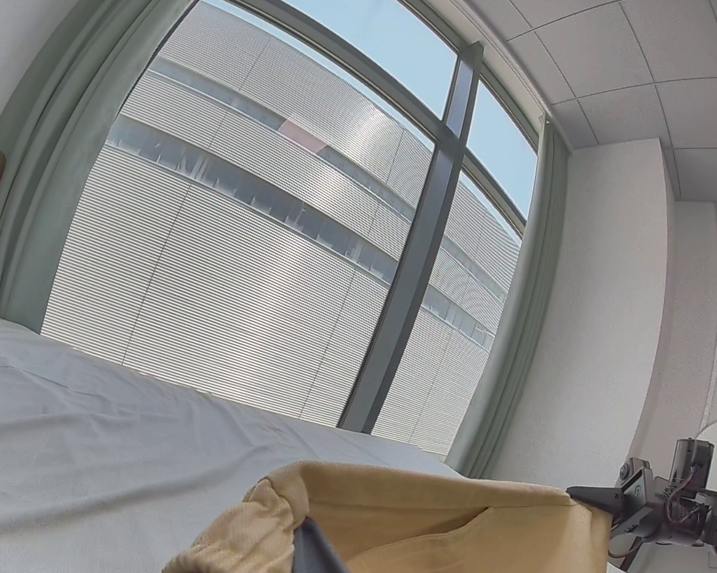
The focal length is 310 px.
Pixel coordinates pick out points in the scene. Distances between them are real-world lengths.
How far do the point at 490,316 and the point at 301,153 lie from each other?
1478 mm

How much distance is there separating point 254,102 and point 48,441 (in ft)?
4.46

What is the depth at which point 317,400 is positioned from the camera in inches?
53.22

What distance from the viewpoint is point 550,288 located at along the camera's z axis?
2.15 m

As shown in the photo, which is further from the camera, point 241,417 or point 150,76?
point 150,76

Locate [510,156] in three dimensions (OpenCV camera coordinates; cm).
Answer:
(114.0, -97.6, 229.3)

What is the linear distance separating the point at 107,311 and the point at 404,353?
4.263ft

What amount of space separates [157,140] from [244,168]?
342mm

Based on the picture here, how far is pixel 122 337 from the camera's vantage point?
0.85 metres

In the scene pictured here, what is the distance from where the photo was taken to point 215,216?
1.08 metres

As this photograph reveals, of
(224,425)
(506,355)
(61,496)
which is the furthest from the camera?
(506,355)

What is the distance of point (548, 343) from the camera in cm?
199.6

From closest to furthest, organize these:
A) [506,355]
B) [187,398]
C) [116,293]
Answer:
[187,398] → [116,293] → [506,355]

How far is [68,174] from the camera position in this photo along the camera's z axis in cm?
65.1

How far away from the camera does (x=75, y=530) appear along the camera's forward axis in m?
0.16

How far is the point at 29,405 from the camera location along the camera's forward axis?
0.946 feet

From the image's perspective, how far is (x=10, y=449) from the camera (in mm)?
187

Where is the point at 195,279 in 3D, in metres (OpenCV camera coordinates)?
(-0.569, -0.041, 1.027)

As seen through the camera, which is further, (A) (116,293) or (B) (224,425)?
(A) (116,293)

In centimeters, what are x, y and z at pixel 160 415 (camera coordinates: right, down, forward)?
(-41.7, 26.8, 54.3)

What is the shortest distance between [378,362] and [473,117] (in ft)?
5.67

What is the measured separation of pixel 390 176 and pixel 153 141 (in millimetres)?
1097

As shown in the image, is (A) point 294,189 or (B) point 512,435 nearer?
(A) point 294,189
